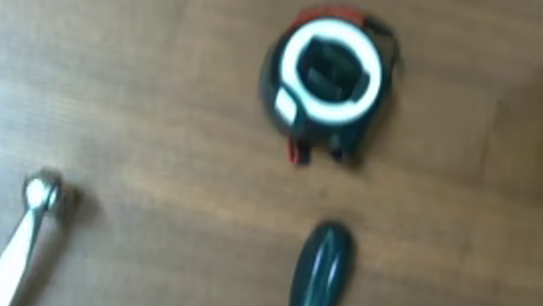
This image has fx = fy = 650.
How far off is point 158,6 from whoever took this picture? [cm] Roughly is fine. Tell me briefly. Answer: Point 158,6 appears at a camera distance of 31 cm.
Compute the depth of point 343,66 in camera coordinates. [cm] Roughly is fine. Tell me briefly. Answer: Point 343,66 lies at roughly 28 cm from the camera.
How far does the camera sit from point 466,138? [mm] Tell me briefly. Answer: Point 466,138 appears at a camera distance of 319 mm.
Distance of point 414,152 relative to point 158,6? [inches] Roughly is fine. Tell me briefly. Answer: Measured in 3D, the distance from point 158,6 to point 414,152 is 6 in.
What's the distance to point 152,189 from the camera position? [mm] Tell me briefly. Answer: The camera sees point 152,189 at a depth of 296 mm.
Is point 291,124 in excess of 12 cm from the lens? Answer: Yes
